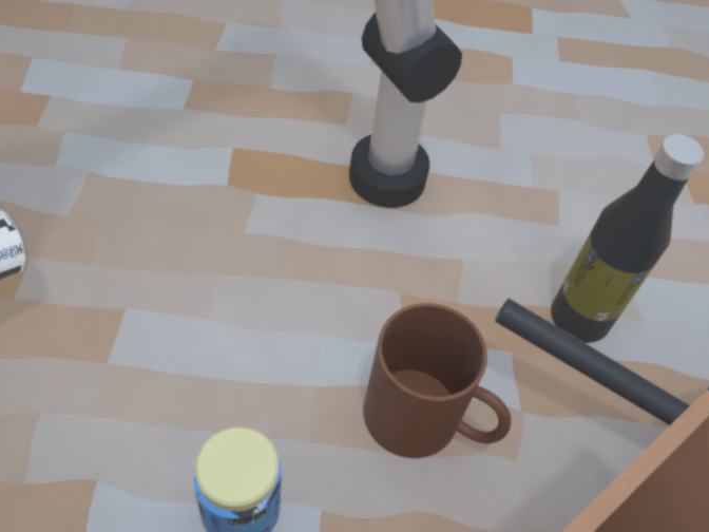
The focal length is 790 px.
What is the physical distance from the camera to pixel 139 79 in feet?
2.916

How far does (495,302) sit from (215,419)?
0.285m

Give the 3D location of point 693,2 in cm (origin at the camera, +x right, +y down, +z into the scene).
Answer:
(46.9, -36.4, 107.9)

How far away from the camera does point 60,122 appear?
0.840 m

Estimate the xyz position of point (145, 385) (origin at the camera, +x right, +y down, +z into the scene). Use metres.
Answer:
(-0.178, 0.102, 0.674)

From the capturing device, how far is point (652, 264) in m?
0.643

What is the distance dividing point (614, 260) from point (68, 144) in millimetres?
556

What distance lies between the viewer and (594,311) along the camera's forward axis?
2.288 ft

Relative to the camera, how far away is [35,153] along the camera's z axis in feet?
2.665

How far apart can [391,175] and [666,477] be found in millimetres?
396

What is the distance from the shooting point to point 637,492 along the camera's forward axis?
0.556 meters

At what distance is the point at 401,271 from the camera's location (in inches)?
30.22

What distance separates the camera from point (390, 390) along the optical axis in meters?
0.584

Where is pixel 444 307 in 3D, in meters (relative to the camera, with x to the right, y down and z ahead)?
(0.071, 0.033, 0.615)

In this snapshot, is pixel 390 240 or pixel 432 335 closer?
pixel 432 335

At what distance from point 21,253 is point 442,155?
0.451m

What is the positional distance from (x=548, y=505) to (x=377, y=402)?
0.554 feet

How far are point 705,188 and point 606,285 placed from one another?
292 mm

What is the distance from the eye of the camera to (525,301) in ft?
2.496
